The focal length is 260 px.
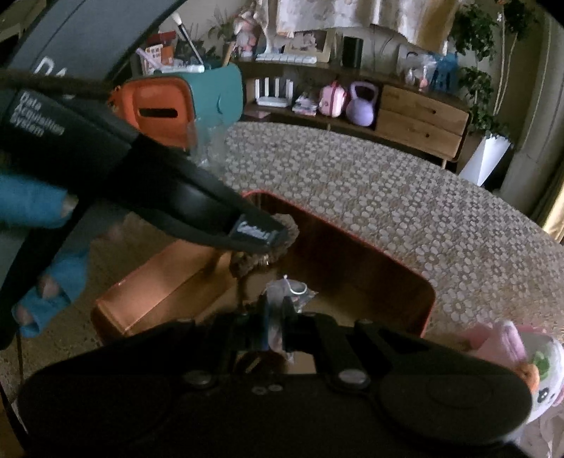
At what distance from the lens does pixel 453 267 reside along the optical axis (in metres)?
0.258

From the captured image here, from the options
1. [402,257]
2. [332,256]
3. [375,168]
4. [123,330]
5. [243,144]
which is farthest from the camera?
[243,144]

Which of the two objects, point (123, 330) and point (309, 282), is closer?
point (123, 330)

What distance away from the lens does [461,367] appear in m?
0.052

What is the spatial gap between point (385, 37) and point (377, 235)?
5.380 feet

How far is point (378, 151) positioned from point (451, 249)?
0.251 m

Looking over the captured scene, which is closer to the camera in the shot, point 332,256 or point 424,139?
point 332,256

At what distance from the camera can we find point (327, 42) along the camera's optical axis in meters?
1.324

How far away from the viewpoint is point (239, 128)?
0.503m

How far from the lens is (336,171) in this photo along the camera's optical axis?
38.8 centimetres

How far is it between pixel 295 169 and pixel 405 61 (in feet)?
4.713

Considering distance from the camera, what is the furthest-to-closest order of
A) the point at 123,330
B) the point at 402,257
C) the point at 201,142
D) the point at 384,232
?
the point at 201,142 > the point at 384,232 > the point at 402,257 > the point at 123,330

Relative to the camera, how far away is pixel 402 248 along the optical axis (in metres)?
0.278

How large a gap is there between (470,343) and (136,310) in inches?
12.04

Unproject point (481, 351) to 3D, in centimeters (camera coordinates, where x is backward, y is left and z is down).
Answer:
(-14.6, -16.2, 8.8)

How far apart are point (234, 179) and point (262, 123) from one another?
0.226 m

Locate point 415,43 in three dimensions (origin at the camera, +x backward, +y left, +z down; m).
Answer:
(-1.049, -0.812, -1.156)

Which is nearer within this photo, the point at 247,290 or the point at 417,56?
the point at 247,290

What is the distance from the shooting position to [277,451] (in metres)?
0.034

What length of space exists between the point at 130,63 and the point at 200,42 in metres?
0.706

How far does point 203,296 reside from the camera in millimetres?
227

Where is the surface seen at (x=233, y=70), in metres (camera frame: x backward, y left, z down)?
(-0.382, 0.076, -0.293)

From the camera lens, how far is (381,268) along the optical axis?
7.72 inches
